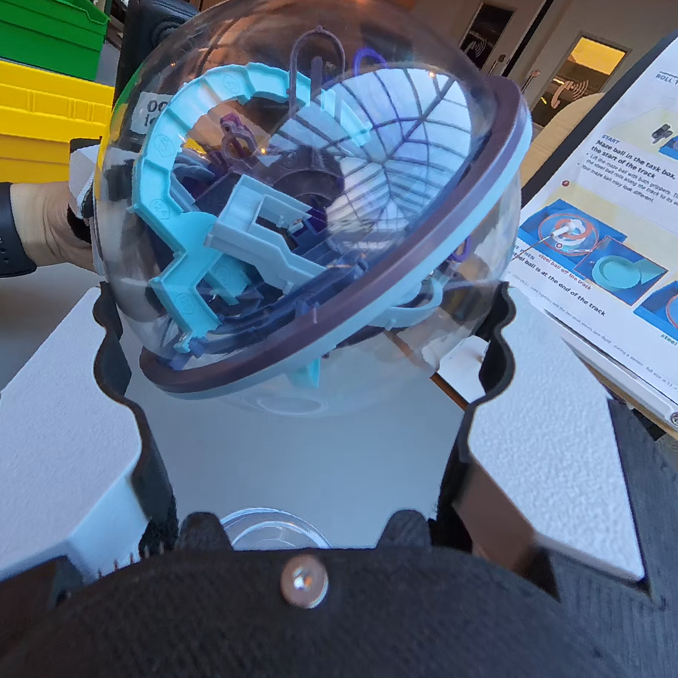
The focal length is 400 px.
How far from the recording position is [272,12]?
0.107m

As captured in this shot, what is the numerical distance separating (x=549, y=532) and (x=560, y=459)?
0.014m

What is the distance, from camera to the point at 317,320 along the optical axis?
89mm

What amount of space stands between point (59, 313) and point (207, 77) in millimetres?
313

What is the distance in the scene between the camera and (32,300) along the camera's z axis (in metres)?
0.328

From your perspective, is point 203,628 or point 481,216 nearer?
point 203,628

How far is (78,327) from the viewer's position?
0.319 ft

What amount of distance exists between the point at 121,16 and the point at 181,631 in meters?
1.667

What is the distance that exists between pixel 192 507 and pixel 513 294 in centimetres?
24.5

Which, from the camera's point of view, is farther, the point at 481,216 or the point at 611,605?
the point at 481,216

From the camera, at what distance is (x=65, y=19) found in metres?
0.533

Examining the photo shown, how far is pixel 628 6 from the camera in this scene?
132.89 inches

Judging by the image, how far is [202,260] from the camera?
0.101 meters

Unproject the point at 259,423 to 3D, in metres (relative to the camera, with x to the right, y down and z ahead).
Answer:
(-0.071, 0.068, 0.344)

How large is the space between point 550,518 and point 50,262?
0.317 metres

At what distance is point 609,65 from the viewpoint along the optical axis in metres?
3.574

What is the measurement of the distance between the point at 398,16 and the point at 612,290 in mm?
381

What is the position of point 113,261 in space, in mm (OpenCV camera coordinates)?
(-66, -23, 109)

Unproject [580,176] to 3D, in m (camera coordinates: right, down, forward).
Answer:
(0.245, -0.171, 0.419)

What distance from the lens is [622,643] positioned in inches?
2.16
